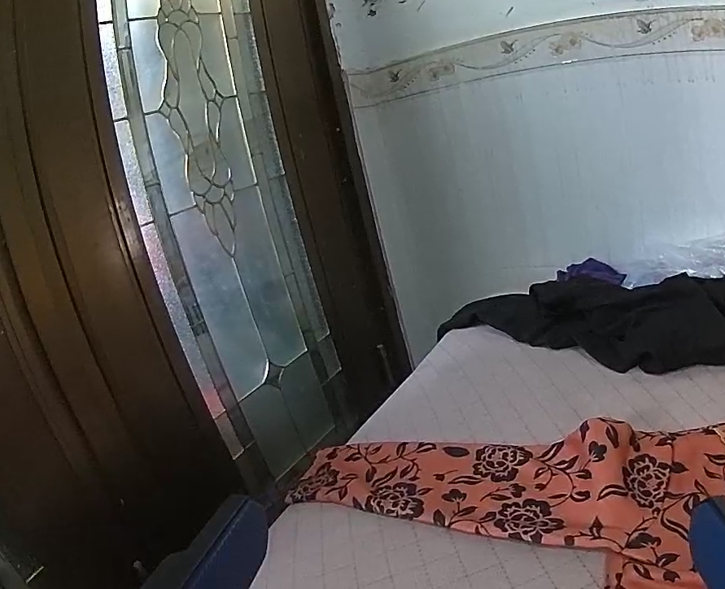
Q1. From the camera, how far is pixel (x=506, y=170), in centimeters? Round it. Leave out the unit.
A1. 103

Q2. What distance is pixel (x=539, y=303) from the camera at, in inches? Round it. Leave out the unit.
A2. 31

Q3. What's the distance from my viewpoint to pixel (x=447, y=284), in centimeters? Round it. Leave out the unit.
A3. 122

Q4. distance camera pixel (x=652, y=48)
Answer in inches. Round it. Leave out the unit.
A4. 29

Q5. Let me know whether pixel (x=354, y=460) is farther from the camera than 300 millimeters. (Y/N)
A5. Y

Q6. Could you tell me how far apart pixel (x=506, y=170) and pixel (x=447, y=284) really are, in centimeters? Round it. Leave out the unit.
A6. 33

